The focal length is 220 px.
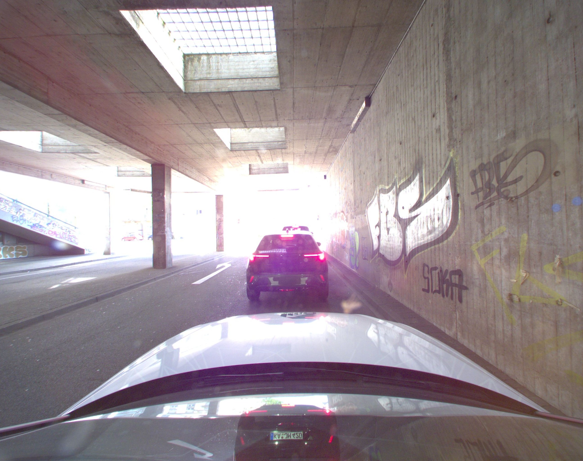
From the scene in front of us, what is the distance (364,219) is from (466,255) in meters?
3.74

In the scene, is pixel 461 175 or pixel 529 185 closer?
pixel 529 185

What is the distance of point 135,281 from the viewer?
6323 millimetres

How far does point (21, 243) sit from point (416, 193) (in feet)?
70.2

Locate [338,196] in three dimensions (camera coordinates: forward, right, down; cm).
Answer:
(997, 196, -147)

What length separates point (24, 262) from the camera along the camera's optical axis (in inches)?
464

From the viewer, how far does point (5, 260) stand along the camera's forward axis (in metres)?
12.1

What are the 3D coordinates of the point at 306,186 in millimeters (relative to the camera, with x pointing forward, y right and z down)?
(16759, 847, -3196)

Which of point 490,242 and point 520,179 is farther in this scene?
point 490,242

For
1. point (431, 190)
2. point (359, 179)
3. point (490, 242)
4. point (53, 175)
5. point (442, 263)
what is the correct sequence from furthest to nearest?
1. point (53, 175)
2. point (359, 179)
3. point (431, 190)
4. point (442, 263)
5. point (490, 242)

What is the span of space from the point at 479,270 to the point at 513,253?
0.44 metres

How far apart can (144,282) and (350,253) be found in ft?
21.9

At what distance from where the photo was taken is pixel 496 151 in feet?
7.22

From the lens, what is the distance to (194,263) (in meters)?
9.82

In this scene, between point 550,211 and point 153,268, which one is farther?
point 153,268

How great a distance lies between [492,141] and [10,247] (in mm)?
21829

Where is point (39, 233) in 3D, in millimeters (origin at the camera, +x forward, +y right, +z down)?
(12853, -15067, 237)

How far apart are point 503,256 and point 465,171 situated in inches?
40.6

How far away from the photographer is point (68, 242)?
568 inches

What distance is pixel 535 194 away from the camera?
1851 mm

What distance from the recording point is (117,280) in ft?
21.4

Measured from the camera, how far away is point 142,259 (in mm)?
12874

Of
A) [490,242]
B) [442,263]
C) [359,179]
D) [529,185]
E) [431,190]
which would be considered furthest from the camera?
[359,179]
